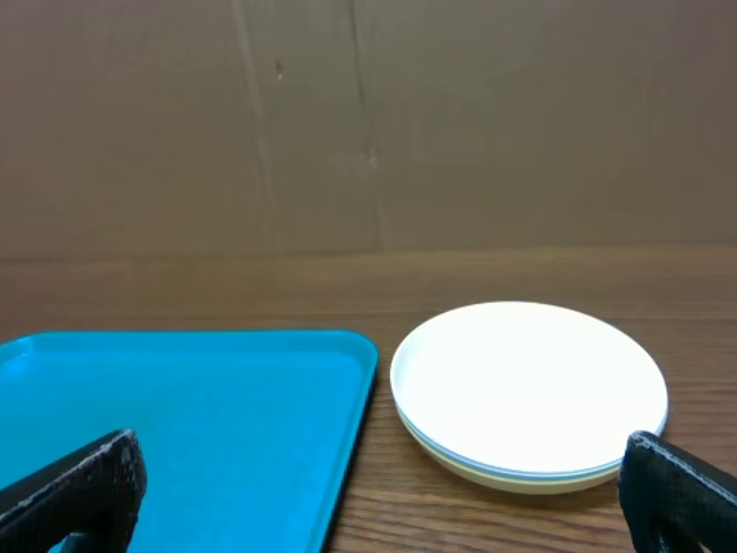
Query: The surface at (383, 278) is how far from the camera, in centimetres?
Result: Somewhere near 58.7 centimetres.
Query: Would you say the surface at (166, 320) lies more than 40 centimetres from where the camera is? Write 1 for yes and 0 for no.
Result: 1
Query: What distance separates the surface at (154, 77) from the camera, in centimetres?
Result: Somewhere near 63.7 centimetres.
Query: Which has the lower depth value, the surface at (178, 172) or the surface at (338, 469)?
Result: That's the surface at (338, 469).
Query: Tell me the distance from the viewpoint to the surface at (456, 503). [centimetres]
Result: The depth is 30.0 centimetres.
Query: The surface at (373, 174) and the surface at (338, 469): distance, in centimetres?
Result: It's about 39.2 centimetres.
